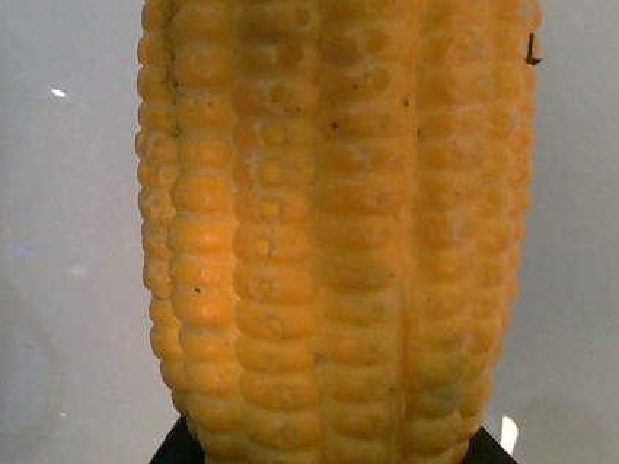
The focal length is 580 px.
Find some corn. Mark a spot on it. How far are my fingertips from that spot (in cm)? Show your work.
Where the fingertips would meet: pixel (315, 369), depth ≈ 10.0 cm
Corn: pixel (335, 80), depth ≈ 6.1 cm
Ahead = object depth - fingertip depth = 6.1 - 10.0 = -3.9 cm
Right of the fingertips ≈ -0.1 cm
Down from the fingertips ≈ -3.9 cm
Total distance = √(ahead² + right² + down²) = √((-3.9)² + (-0.1)² + (-3.9)²) = 5.5 cm
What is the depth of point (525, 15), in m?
0.066
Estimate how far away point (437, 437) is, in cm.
6.6
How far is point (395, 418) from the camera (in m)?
0.065
